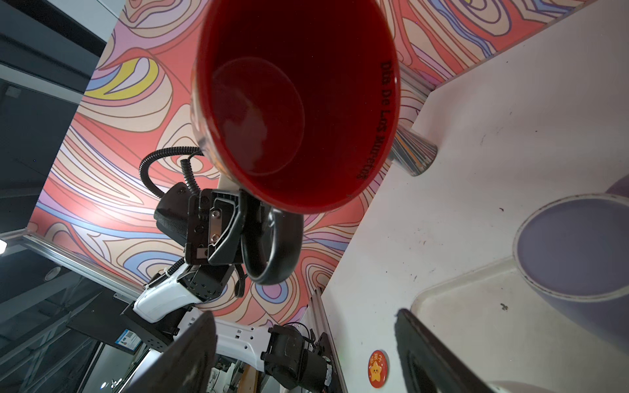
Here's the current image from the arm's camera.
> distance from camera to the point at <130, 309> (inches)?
16 in
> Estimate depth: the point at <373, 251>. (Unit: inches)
22 in
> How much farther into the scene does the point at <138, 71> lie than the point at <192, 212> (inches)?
18 in
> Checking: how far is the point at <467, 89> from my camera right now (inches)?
20 in
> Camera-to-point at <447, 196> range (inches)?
16 in
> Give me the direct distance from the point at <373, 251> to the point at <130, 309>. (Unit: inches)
21 in
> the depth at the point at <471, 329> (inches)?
10 in
